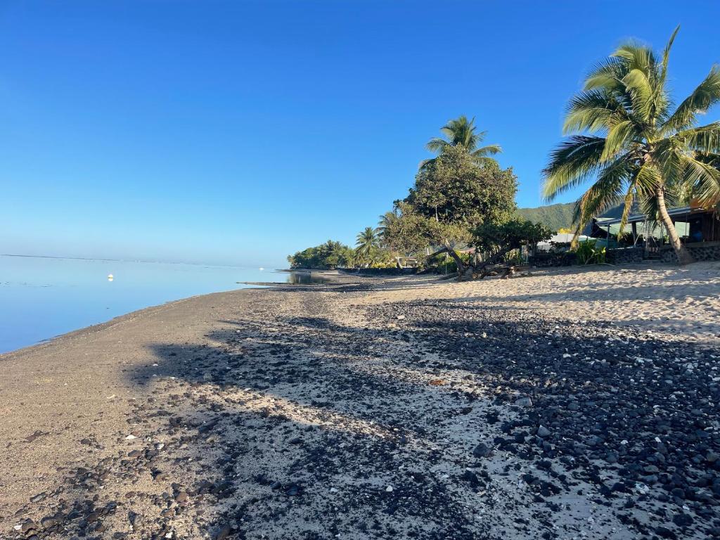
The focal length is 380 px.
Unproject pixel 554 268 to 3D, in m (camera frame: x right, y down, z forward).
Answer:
(11.04, -0.06, 21.78)

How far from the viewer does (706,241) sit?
53.8ft

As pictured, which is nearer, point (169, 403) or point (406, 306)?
point (169, 403)

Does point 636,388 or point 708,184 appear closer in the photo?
point 636,388

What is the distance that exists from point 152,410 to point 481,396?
4.79 meters

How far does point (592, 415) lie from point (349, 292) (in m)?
22.6

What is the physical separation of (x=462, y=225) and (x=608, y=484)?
2559 centimetres

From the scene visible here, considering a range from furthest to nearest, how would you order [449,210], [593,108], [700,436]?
1. [449,210]
2. [593,108]
3. [700,436]

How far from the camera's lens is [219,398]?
6.04m

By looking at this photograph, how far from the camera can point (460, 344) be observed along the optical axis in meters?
8.52

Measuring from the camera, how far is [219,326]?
1358cm

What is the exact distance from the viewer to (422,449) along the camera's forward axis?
13.4 feet

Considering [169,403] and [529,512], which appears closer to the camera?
[529,512]

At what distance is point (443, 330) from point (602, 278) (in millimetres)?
8462

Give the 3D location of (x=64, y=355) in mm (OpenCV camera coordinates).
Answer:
(-7501, 2167, 9734)

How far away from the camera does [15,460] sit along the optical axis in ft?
14.0

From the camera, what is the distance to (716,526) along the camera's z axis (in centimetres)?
273

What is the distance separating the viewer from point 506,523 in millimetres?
2934

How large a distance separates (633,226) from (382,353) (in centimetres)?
2224

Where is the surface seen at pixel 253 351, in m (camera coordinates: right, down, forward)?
(-2.59, 1.99, 9.34)

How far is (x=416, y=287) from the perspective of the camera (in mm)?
25141

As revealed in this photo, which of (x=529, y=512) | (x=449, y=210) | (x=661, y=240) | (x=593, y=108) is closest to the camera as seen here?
(x=529, y=512)

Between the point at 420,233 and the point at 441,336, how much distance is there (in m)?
14.9
